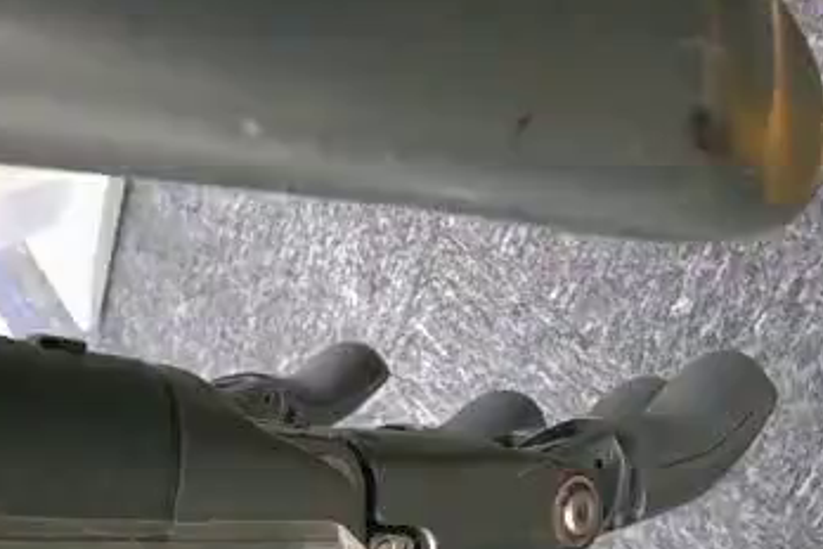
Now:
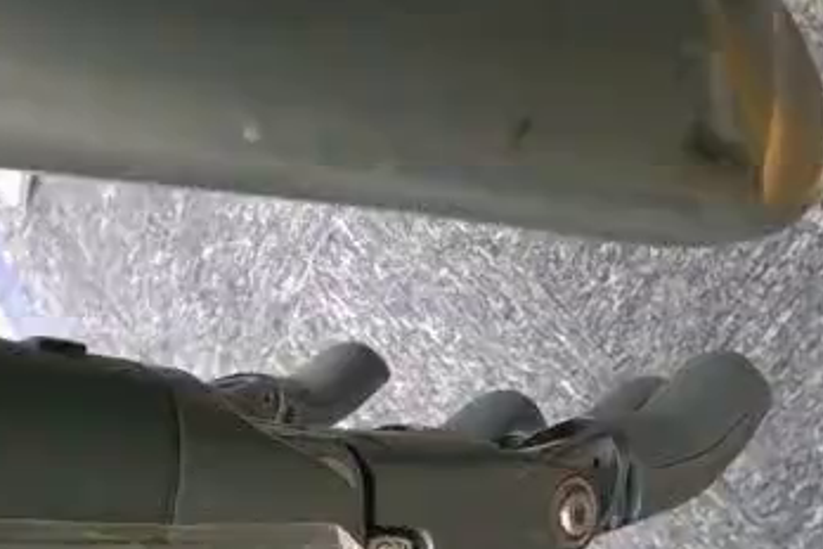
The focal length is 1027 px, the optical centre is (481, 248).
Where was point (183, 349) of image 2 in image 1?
hidden
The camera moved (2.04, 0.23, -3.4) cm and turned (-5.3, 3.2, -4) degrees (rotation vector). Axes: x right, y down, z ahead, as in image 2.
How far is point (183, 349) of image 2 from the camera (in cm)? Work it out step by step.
In image 1: hidden, so can't triangulate
Estimated depth ≈ 112.5 cm
